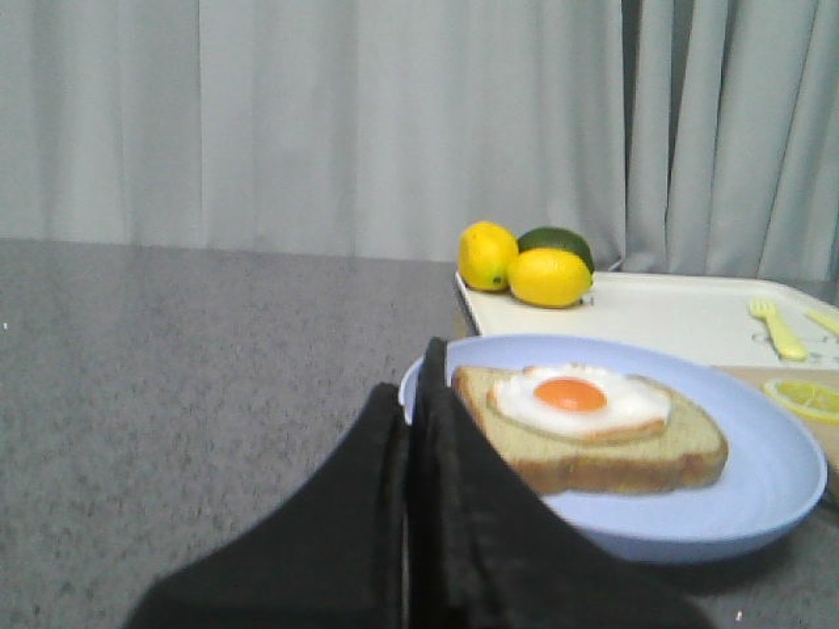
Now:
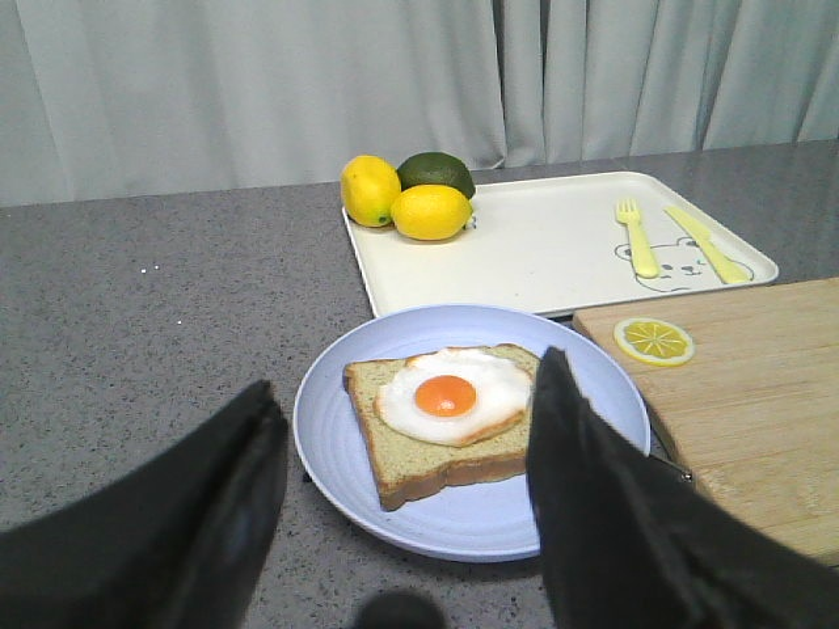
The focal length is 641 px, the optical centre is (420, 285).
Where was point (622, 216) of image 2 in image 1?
[757, 313]
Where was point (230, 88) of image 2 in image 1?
[366, 159]
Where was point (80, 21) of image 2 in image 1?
[249, 85]
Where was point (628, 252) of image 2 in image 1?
[768, 339]
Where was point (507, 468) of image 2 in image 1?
[644, 480]
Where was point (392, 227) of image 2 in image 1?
[506, 292]
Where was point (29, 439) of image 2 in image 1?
[125, 394]
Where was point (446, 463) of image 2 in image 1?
[570, 457]
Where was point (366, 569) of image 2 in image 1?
hidden
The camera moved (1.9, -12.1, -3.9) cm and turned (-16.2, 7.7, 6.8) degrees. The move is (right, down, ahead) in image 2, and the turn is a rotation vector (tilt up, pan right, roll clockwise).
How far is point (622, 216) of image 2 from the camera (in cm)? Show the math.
Same point in image 1: (757, 313)
Lens distortion: small
With the camera's turn undone = (757, 313) rotated by (16.2, -7.7, -6.8) degrees = (653, 98)
Disparity in y = 98 − 216 = -118 px
Pixels from centre = 98 − 285 = -187 px
Depth = (focal length × move down − pixels from centre × move ahead) / disparity = (641 × (-12.1) − (-187) × (-3.9)) / (-118) = (-7756.1 − 729.3) / (-118) = -8485.4 / (-118) = 71.9 cm
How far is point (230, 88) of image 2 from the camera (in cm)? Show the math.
Same point in image 1: (366, 159)
Lens distortion: small
With the camera's turn undone = (366, 159) rotated by (16.2, -7.7, -6.8) degrees = (239, -38)
Disparity in y = -38 − 88 = -126 px
Pixels from centre = -38 − 285 = -323 px
Depth = (focal length × move down − pixels from centre × move ahead) / disparity = (641 × (-12.1) − (-323) × (-3.9)) / (-126) = (-7756.1 − 1259.7) / (-126) = -9015.8 / (-126) = 71.6 cm
